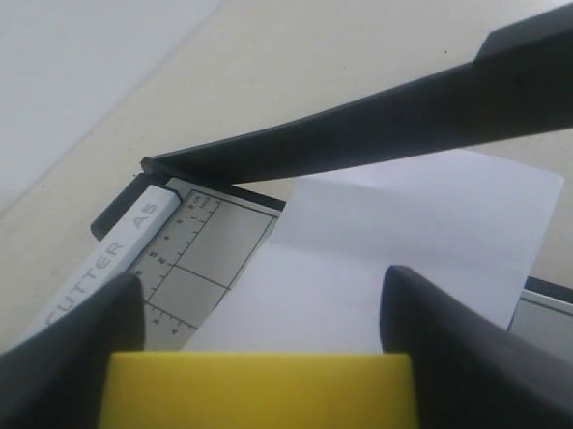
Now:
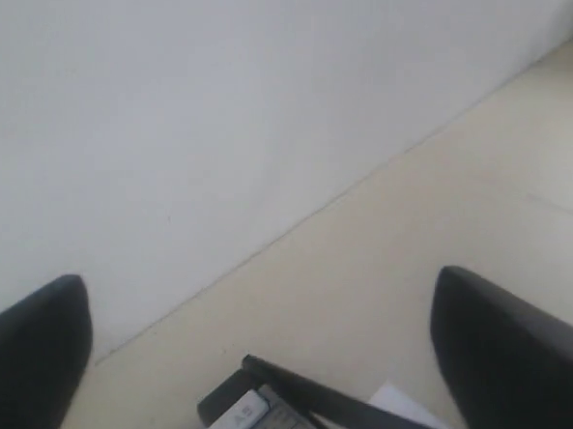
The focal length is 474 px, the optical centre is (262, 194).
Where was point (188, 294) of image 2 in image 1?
[74, 128]
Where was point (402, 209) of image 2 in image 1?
out of view
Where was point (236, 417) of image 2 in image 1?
[135, 220]
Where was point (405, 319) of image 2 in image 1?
[344, 69]
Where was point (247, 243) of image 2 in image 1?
[134, 50]
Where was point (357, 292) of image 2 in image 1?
[281, 62]
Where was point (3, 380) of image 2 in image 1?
on the gripper
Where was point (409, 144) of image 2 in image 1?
out of view
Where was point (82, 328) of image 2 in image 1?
on the gripper
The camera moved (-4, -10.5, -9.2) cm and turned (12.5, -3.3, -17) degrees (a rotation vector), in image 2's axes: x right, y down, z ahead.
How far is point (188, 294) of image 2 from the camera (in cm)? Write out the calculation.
In image 1: (74, 128)
Lens distortion: small
Corrected for the turn = (74, 128) rotated by (-12.5, 3.3, 17) degrees = (119, 184)
Shift in y = 184 − 294 = -110 px
Pixels from centre = 184 − 194 = -10 px
Depth = (focal length × move down − pixels from centre × move ahead) ÷ shift = (474 × (-10.5) − (-10) × (-9.2)) ÷ (-110) = (-4977 − 92) ÷ (-110) = -5069 ÷ (-110) = 46.1 cm
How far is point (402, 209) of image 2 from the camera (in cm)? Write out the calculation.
In image 1: out of view, so can't triangulate
Depth by eye ≈ 57.2 cm
